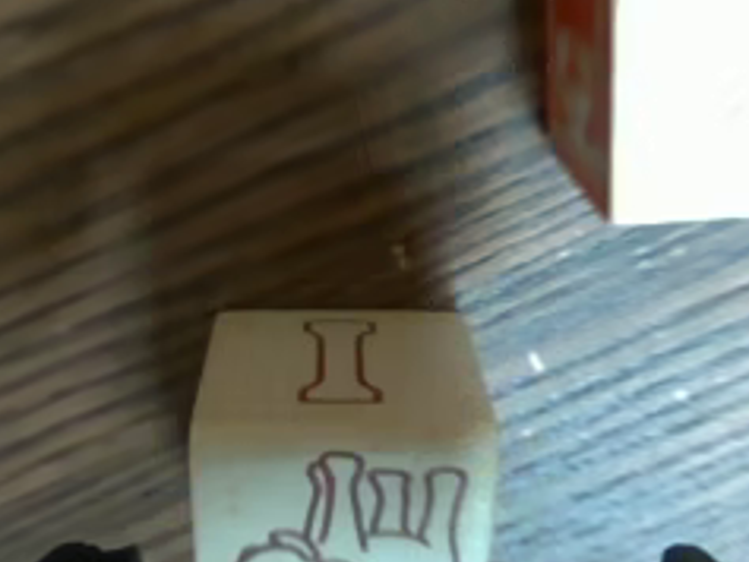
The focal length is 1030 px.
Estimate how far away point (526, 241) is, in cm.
12.5
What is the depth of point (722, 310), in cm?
12.8
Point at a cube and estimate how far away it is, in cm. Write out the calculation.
Location: (342, 412)
Edges: (194, 490), (491, 490)
Span in pixels = 491 − 194 = 297 px
True span ≈ 3.0 cm
Depth = focal length × true span / span in pixels = 1030 × 3.0 / 297 = 10.4 cm
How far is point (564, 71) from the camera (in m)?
0.106
